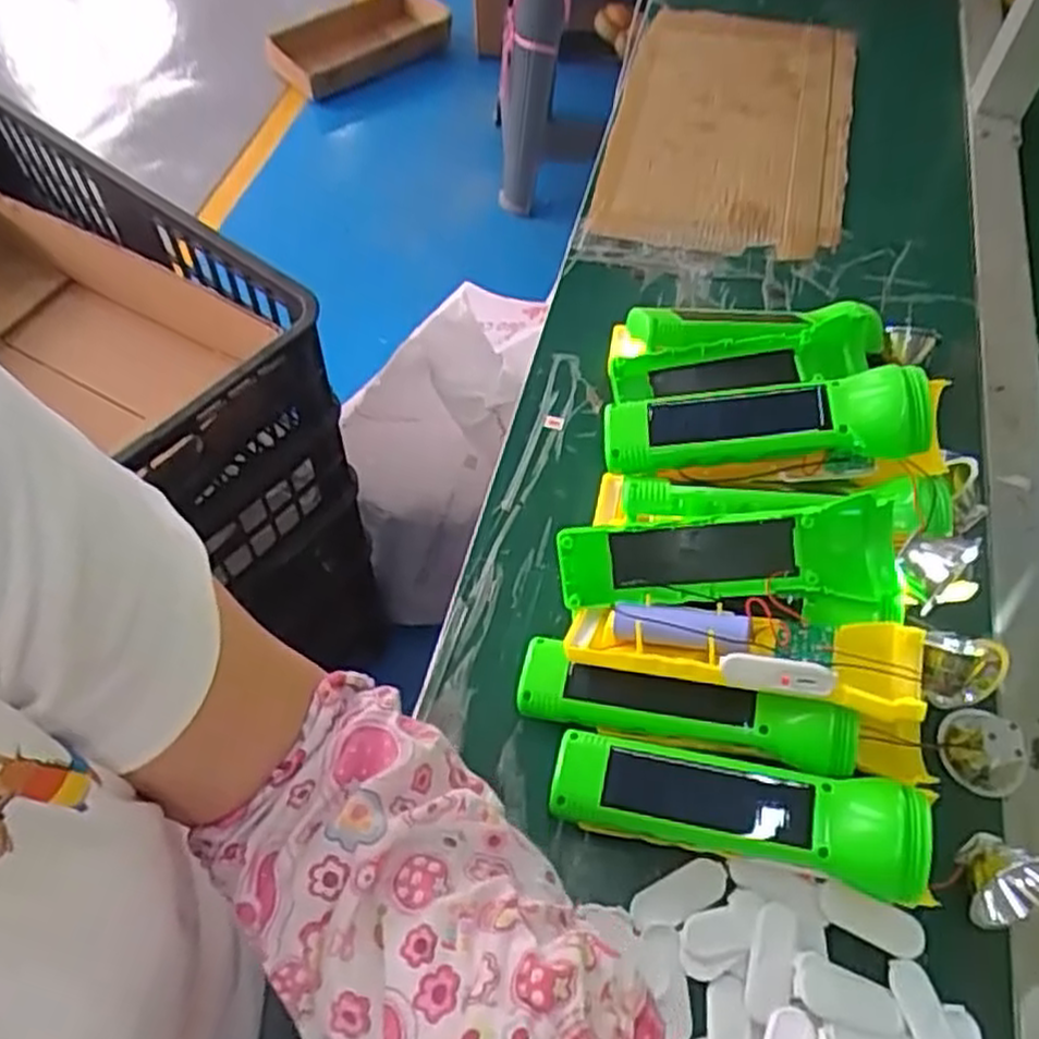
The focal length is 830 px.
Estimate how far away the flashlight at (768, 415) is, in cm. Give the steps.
Edges: (604, 429), (932, 411)
Actual span ≈ 17.5 cm
Apparent span = √((932 − 604)² + (429 − 411)²) = 328 px
Depth = focal length × actual span ÷ apparent span = 830 × 17.5 ÷ 328 = 44.3 cm
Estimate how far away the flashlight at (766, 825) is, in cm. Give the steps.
Edges: (555, 762), (933, 853)
Actual span ≈ 17.9 cm
Apparent span = √((933 − 555)² + (853 − 762)²) = 389 px
Depth = focal length × actual span ÷ apparent span = 830 × 17.9 ÷ 389 = 38.2 cm
